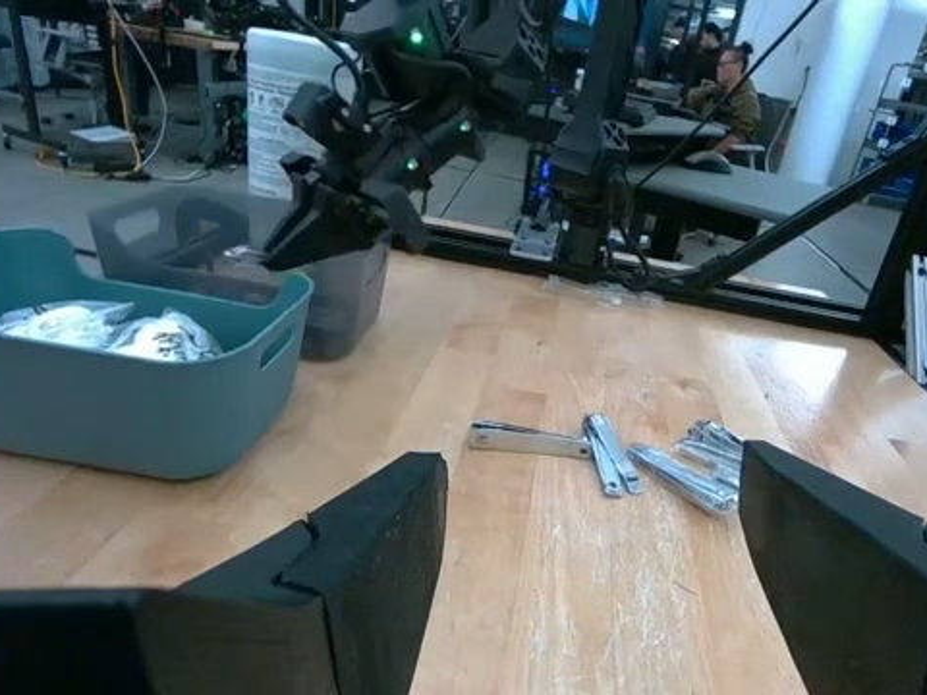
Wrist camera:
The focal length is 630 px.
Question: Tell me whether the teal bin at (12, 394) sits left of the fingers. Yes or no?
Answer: yes

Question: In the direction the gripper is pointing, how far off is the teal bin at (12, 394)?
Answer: 17.2 cm

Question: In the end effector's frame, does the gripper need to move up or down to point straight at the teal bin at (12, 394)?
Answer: down

